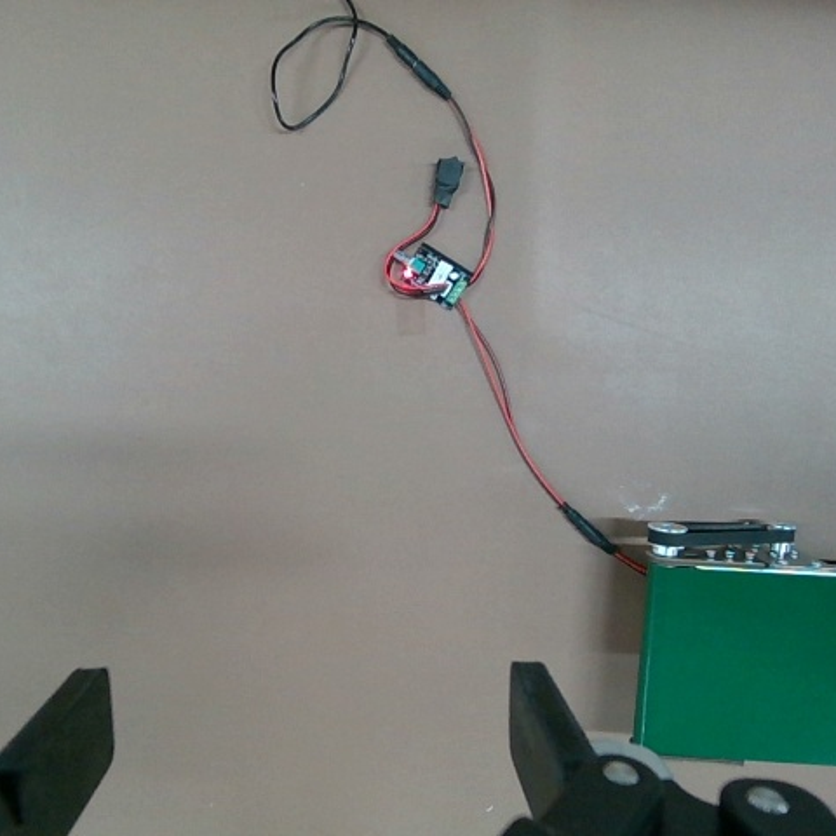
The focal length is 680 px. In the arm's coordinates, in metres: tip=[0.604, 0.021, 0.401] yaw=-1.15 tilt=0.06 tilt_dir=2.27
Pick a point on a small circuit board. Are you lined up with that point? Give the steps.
Small circuit board: at (431, 269)
Spot straight below the gripper: (374, 448)
Offset right in the image ≈ 0.049 m
Offset up in the image ≈ 0.147 m
Image right, in the arm's axes = (cos(yaw), sin(yaw)) = (cos(-1.15), sin(-1.15)) = (0.408, -0.913)
Image up, in the arm's axes = (-sin(yaw), cos(yaw)) = (0.913, 0.408)
Move = offset right · image right + offset up · image up = 0.049 · (0.408, -0.913) + 0.147 · (0.913, 0.408) = (0.154, 0.015) m
New position = tip + move = (0.604, 0.021) + (0.154, 0.015) = (0.758, 0.036) m
Length of the move = √(0.154² + 0.015²) = 0.155 m
Lined up (within 0.02 m)? 0.155 ≥ 0.02, so no
